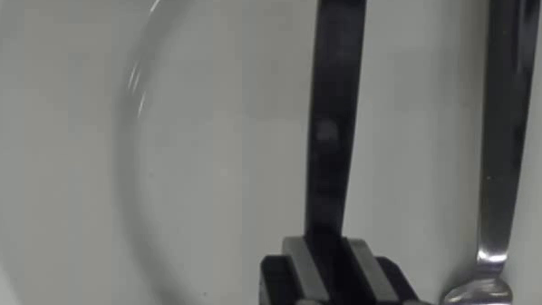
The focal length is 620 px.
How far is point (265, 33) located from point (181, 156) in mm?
48

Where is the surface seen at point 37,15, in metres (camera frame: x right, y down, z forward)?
(-0.070, -0.041, 0.183)

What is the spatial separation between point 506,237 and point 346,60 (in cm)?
9.7

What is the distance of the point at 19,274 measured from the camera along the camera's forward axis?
199mm

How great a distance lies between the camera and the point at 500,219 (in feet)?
0.696

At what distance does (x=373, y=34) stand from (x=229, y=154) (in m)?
0.059

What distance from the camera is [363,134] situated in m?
0.209

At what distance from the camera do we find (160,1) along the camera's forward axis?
7.53 inches

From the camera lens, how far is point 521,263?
0.727 ft

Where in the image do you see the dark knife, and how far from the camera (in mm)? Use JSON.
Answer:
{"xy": [339, 59], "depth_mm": 157}

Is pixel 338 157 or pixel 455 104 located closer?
pixel 338 157

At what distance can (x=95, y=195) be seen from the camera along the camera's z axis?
0.202 m

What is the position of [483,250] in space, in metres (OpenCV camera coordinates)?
(0.071, 0.034, 0.216)

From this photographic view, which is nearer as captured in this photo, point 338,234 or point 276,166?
point 338,234

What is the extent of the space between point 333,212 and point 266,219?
0.164 feet

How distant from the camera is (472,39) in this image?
20.5 cm

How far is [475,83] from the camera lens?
0.208 metres

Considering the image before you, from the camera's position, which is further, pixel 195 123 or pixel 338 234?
pixel 195 123
